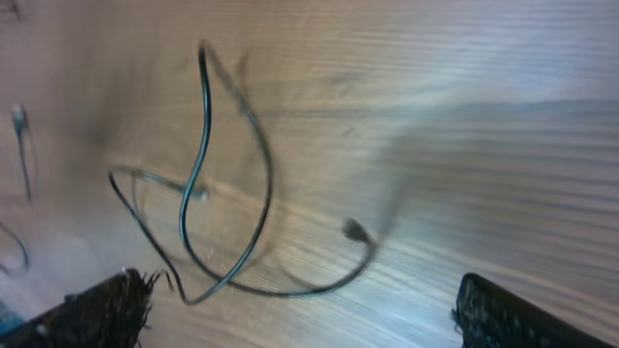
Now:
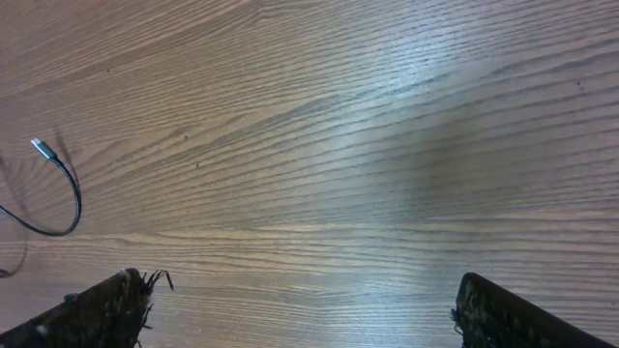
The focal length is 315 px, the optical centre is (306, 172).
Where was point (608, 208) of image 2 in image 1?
out of view
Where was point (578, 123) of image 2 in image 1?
out of view
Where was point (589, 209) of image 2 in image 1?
out of view
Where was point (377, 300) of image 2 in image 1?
out of view
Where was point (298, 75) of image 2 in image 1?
[575, 54]
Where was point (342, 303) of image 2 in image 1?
out of view
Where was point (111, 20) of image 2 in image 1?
out of view
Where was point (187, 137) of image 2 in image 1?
[347, 91]
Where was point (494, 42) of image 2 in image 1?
out of view
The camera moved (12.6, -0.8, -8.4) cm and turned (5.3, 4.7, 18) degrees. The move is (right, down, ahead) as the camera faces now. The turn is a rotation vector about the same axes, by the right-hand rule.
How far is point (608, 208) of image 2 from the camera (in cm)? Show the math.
Match in image 1: out of view, so can't triangulate
Depth ≈ 23.0 cm
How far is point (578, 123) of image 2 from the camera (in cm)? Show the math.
Match in image 1: out of view, so can't triangulate
Depth ≈ 22.6 cm
